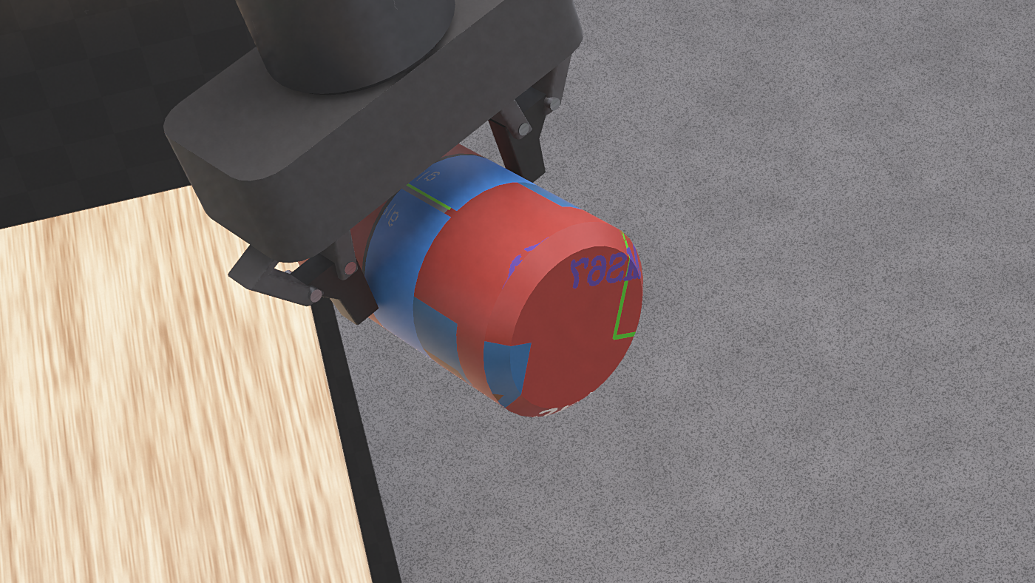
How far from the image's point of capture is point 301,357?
1032 mm

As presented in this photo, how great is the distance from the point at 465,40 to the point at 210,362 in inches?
18.47

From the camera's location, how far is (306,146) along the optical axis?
0.583 m

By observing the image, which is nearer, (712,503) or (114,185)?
(114,185)

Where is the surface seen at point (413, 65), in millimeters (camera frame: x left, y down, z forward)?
(32, -69, 596)

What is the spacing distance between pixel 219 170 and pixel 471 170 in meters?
0.102

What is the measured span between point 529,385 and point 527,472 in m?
1.160

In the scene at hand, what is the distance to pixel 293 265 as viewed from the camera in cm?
107.5

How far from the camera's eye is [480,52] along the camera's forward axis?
61.2 centimetres

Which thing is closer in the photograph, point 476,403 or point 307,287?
point 307,287

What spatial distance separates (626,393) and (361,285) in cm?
119.4

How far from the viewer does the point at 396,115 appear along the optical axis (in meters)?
0.599

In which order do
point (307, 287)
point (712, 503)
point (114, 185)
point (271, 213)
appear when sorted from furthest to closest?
point (712, 503), point (114, 185), point (307, 287), point (271, 213)

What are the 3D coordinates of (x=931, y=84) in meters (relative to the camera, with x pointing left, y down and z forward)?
(-0.436, -0.218, 2.059)

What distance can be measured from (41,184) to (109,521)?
14.25 inches

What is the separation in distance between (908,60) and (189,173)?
1576mm

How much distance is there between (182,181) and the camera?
4.249ft

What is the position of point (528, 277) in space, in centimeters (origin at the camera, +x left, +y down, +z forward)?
(-0.3, -0.4, 61.4)

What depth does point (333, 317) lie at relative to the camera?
4.691ft

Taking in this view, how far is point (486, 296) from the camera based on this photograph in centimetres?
61.7

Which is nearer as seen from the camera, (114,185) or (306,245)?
(306,245)

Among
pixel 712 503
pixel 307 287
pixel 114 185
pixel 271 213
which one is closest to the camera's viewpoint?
pixel 271 213

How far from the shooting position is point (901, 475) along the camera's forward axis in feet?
5.726
